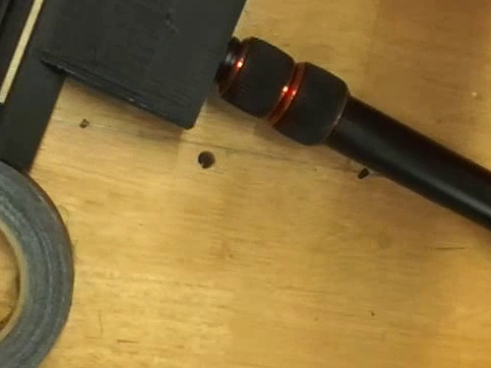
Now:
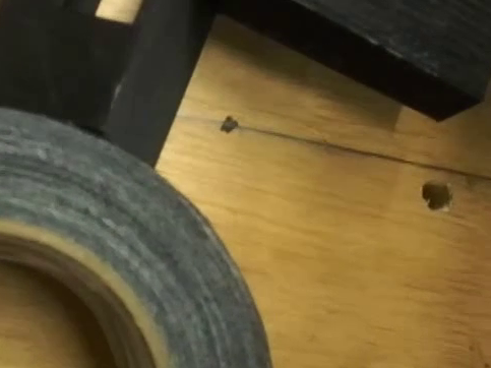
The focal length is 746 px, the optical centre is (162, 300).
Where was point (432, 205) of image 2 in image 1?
[204, 166]
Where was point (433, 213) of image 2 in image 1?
[204, 171]
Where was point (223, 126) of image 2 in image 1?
[81, 124]
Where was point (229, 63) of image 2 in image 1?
[85, 89]
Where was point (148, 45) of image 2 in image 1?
[15, 110]
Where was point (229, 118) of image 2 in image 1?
[84, 120]
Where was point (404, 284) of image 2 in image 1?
[184, 210]
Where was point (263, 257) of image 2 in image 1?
[103, 196]
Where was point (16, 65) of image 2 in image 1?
out of view
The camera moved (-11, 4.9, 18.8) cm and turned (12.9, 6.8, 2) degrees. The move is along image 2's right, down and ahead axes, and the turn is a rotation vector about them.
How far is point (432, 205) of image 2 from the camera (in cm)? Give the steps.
In image 1: (204, 166)
Lens distortion: small
Corrected for the turn = (204, 166) rotated by (-12.9, -6.8, -2) degrees = (113, 336)
Parallax in x = 113 - 432 = -319 px
Pixels from centre = 113 - 162 = -49 px
Depth = (focal length · move right - pixels from centre · move ahead) / parallax = (746 · (-11) - (-49) · 18.8) / (-319) = (-8206 - (-921.2)) / (-319) = -7284.8 / (-319) = 22.8 cm
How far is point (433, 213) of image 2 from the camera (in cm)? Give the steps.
In image 1: (204, 171)
Lens distortion: small
Corrected for the turn = (204, 171) rotated by (-12.9, -6.8, -2) degrees = (113, 341)
Parallax in x = 113 - 433 = -320 px
Pixels from centre = 113 - 162 = -49 px
Depth = (focal length · move right - pixels from centre · move ahead) / parallax = (746 · (-11) - (-49) · 18.8) / (-320) = (-8206 - (-921.2)) / (-320) = -7284.8 / (-320) = 22.8 cm
